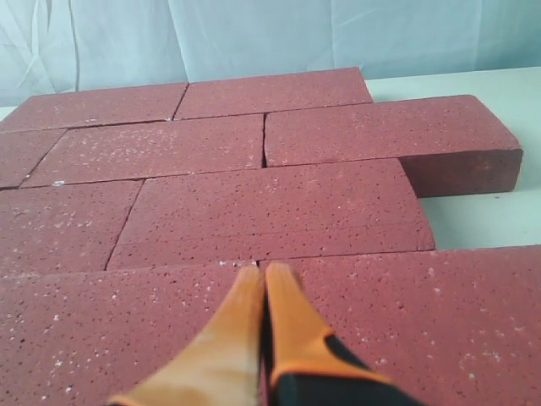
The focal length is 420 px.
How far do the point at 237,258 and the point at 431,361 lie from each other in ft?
0.452

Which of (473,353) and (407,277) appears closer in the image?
(473,353)

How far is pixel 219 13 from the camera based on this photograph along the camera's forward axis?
0.644m

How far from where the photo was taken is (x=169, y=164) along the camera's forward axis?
16.21 inches

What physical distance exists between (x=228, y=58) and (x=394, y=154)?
394 mm

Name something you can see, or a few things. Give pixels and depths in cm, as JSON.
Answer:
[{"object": "brick tops", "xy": [271, 207], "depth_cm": 34.0}]

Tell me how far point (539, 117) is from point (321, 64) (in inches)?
12.38

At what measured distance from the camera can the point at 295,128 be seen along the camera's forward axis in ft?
1.462

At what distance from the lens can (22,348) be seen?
9.95 inches

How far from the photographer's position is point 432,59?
654mm

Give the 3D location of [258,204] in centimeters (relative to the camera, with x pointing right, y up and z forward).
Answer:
(-0.9, -1.6, 34.6)

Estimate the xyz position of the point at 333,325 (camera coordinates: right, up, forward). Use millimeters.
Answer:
(38, -82, 245)

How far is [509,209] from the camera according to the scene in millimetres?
384

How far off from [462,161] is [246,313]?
0.350 m

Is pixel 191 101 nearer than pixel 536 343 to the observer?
No

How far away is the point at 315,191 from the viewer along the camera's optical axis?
1.153ft

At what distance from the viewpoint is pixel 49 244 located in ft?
1.092
